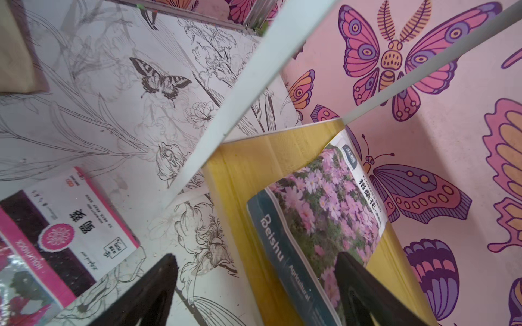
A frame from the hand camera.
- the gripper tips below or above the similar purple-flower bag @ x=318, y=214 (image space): below
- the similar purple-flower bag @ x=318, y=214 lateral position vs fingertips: right by 4.9 centimeters
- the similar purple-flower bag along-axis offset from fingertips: 5.3 centimeters
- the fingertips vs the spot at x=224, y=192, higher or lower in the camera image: lower
